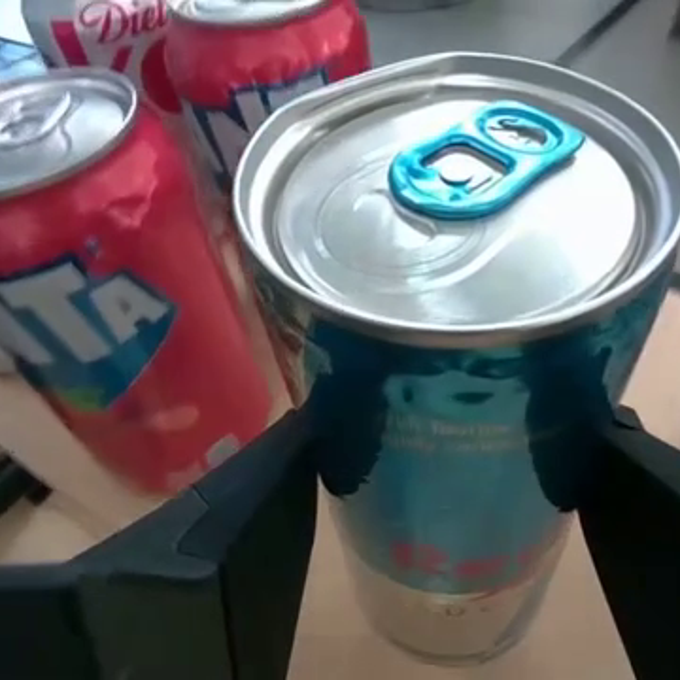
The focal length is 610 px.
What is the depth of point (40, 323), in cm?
13.8
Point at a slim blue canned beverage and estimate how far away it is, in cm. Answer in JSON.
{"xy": [461, 191], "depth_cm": 8.1}
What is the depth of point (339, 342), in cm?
7.2
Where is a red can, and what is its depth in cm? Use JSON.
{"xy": [40, 172], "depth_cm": 12.7}
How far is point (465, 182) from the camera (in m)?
0.081
